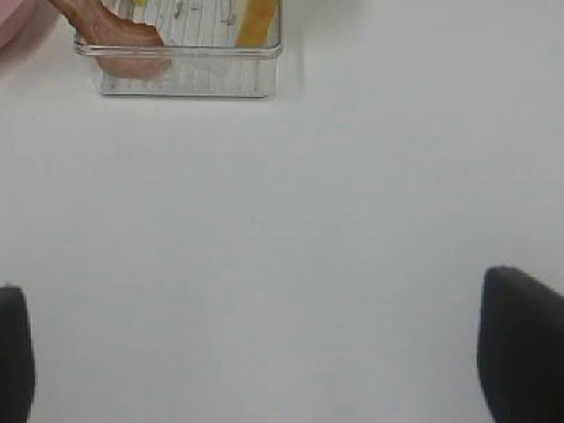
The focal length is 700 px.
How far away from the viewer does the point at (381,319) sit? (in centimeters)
38.2
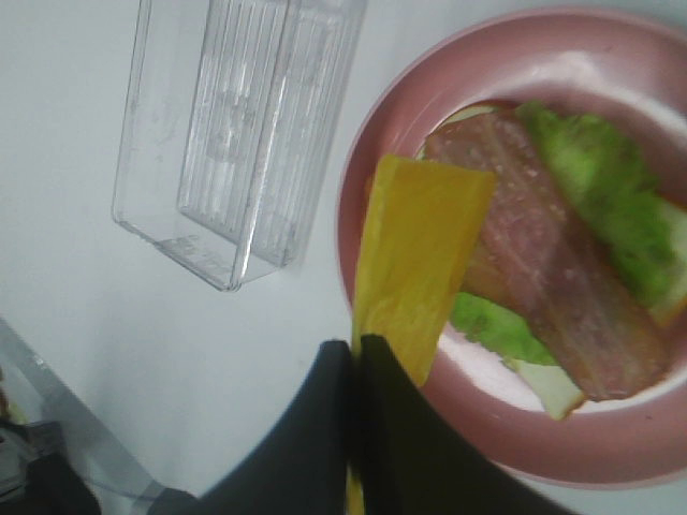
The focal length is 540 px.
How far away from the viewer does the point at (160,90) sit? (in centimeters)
41.1
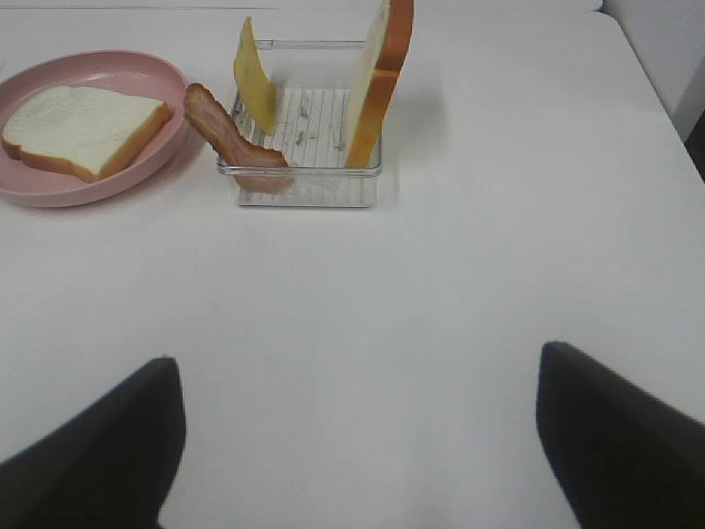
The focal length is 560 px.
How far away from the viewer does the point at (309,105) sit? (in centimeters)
56.1
